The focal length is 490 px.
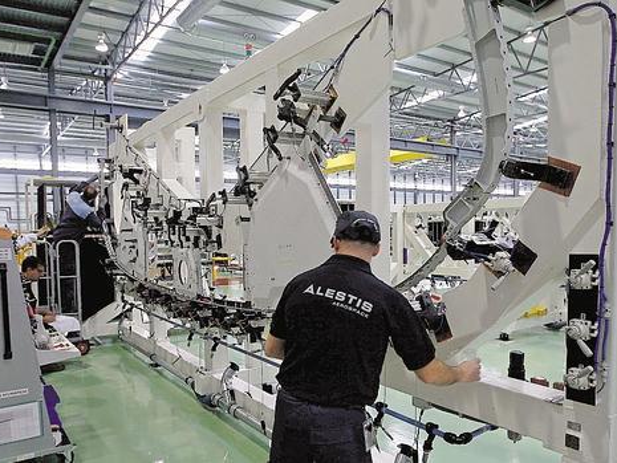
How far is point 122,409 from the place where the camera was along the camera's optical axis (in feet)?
14.0

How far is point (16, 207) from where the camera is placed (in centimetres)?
2266

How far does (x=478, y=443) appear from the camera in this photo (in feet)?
11.5

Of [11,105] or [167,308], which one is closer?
[167,308]

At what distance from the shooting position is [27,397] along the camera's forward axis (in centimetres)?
297

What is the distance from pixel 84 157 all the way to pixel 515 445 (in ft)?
80.1

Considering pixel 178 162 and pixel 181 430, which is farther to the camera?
pixel 178 162

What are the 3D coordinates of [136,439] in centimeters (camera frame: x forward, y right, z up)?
(364, -128, -155)

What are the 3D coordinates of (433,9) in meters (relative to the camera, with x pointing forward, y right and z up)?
(1.87, 0.48, 0.84)

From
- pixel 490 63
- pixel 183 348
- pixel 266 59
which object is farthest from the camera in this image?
pixel 183 348

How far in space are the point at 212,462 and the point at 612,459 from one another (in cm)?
258

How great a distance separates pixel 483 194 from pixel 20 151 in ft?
85.1

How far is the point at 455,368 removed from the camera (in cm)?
166

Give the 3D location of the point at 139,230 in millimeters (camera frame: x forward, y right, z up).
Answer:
(5191, -1788, 14)

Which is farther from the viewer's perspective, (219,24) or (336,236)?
(219,24)

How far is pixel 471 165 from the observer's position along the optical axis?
71.1 ft

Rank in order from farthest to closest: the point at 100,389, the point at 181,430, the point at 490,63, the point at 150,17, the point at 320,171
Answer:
the point at 150,17 > the point at 100,389 > the point at 181,430 > the point at 320,171 > the point at 490,63

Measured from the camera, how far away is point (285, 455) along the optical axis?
1.74 m

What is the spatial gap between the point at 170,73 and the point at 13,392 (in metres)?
10.1

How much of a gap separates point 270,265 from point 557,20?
193 cm

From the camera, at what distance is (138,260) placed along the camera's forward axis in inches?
204

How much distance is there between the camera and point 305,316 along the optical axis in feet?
5.54

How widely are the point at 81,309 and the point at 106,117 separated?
18.3 feet
